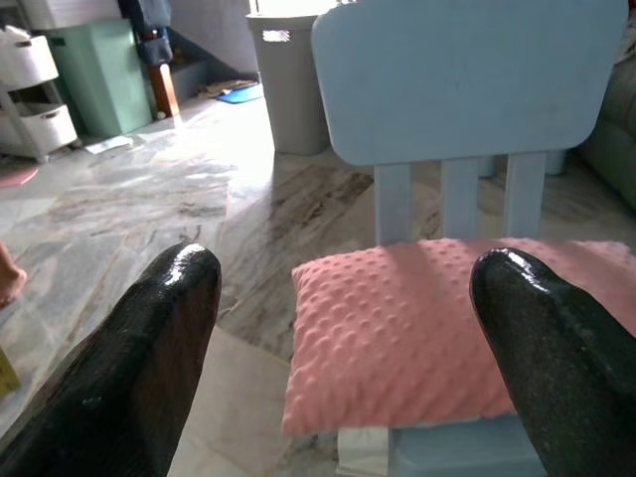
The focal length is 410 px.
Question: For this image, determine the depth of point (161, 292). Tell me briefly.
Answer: That's 2.9 inches.

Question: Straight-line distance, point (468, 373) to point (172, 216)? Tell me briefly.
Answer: I get 47.5 inches.

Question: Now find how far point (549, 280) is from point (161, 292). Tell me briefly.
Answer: roughly 2.9 inches

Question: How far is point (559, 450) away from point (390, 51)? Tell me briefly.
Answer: I get 18.9 inches.

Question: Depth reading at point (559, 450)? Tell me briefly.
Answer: 2.7 inches, roughly.

